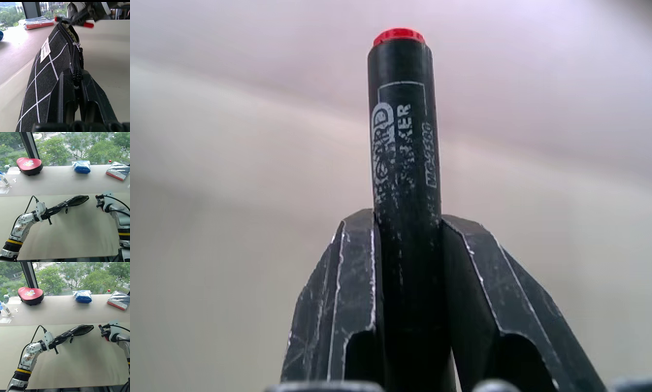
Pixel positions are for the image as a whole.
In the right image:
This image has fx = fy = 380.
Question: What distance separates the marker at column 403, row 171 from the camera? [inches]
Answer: 3.4 inches.

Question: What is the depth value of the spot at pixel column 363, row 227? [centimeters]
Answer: 8.2 centimeters.

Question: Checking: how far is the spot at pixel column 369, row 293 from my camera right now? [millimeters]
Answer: 61 millimeters.

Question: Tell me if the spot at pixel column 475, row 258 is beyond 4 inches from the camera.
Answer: No.

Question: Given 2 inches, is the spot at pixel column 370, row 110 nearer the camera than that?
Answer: No.

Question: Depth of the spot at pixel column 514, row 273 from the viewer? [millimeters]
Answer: 67 millimeters.

